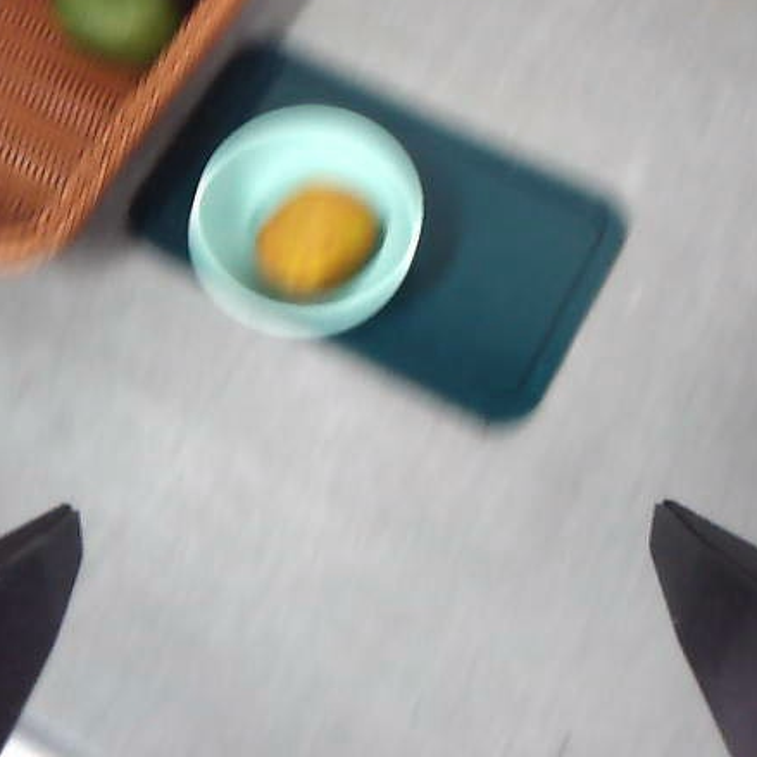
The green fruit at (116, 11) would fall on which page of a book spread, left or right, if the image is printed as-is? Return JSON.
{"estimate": "left"}
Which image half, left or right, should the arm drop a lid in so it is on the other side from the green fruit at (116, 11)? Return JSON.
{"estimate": "right"}
